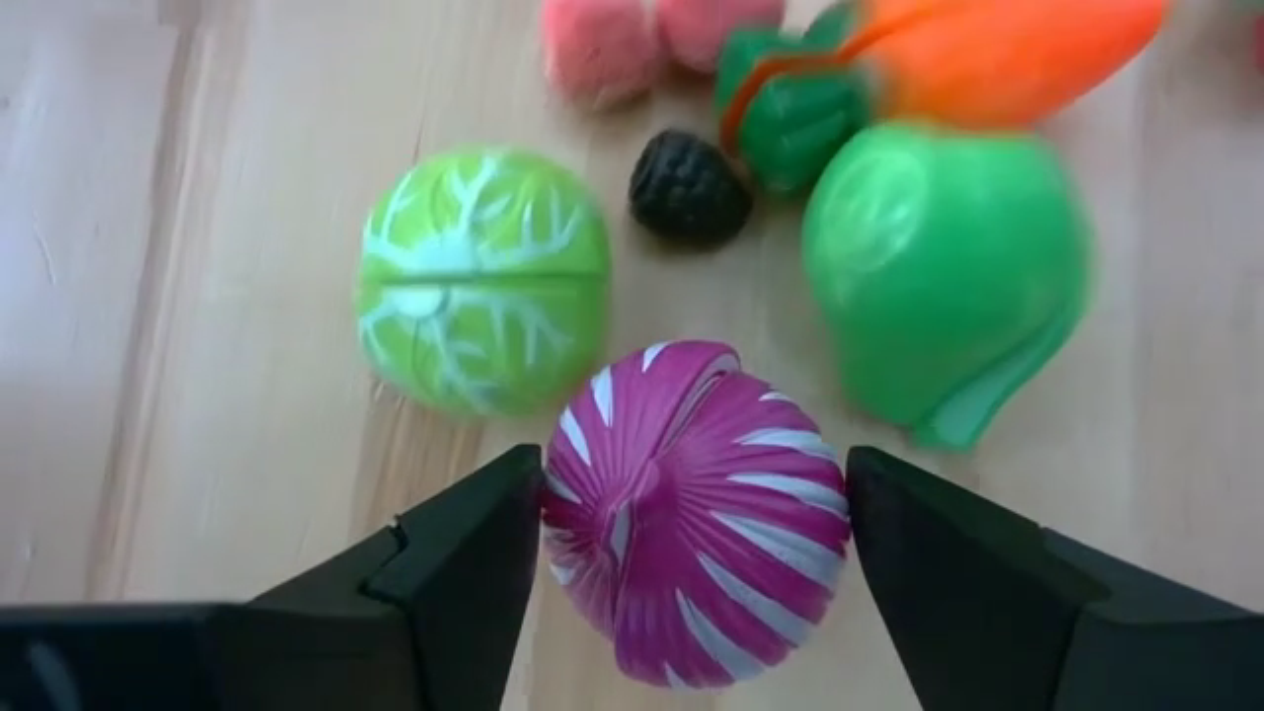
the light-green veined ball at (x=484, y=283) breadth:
45 millimetres
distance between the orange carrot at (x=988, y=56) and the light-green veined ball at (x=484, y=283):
106 millimetres
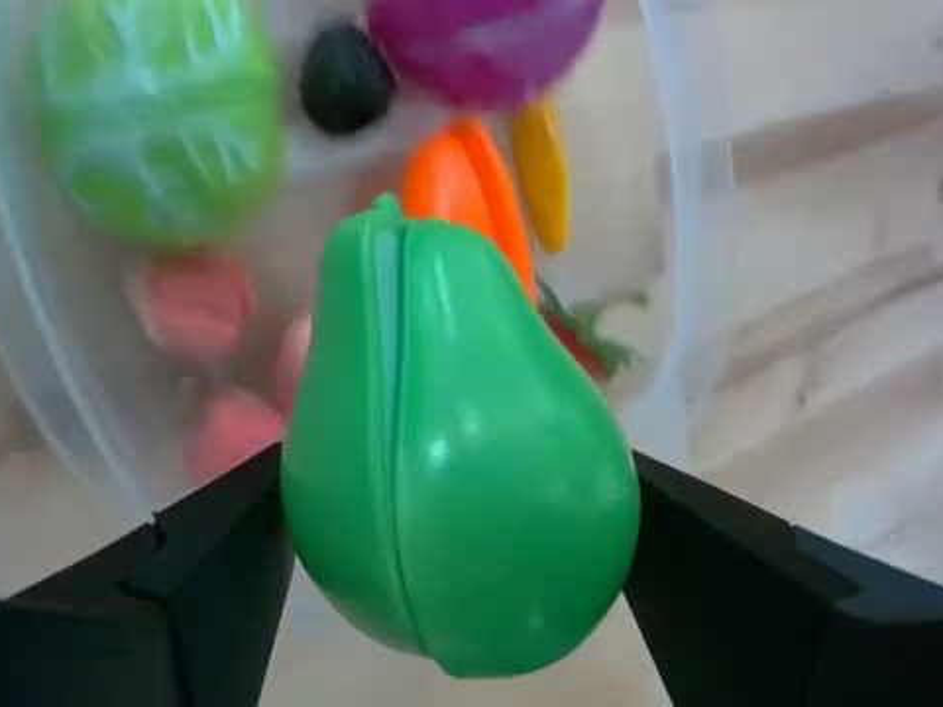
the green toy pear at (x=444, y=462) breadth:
45 millimetres
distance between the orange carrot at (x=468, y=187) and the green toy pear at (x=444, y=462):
104 millimetres
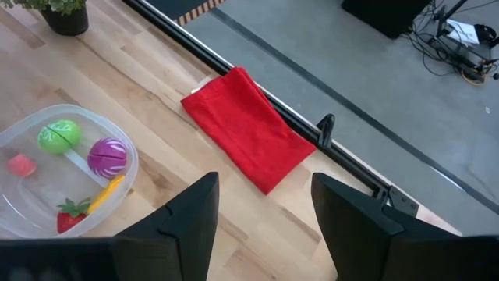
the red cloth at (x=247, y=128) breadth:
123 millimetres
